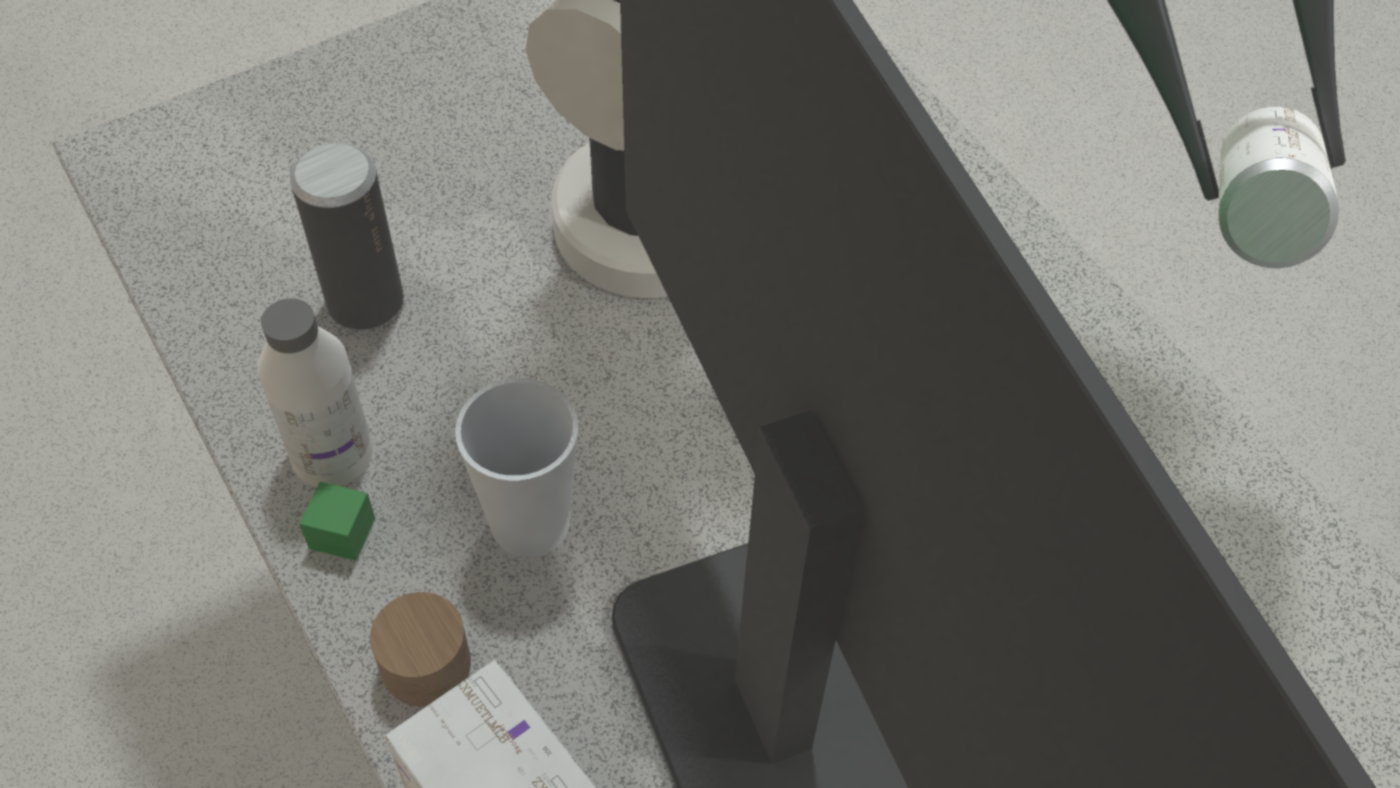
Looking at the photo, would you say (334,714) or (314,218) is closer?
(314,218)

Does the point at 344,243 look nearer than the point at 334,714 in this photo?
Yes

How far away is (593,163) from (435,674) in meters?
0.362

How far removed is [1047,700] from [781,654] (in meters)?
0.252

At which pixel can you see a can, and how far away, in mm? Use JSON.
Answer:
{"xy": [348, 235], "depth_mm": 960}

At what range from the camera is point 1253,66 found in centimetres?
212.9

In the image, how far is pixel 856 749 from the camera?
0.872 m

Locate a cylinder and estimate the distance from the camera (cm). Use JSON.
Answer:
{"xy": [420, 647], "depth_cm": 86.8}

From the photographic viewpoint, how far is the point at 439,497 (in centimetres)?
97.2

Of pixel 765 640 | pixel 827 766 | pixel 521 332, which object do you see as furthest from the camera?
pixel 521 332

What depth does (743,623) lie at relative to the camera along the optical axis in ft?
2.706

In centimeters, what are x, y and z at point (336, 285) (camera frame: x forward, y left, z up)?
(100.2, 23.8, 7.1)

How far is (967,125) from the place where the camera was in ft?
6.734

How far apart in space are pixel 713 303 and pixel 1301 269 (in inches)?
53.72

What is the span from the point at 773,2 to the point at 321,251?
0.488 m

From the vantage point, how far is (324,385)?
2.932 feet

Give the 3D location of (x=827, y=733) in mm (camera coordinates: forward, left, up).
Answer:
(877, -73, -195)

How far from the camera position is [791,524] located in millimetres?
670

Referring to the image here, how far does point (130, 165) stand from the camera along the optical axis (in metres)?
1.126
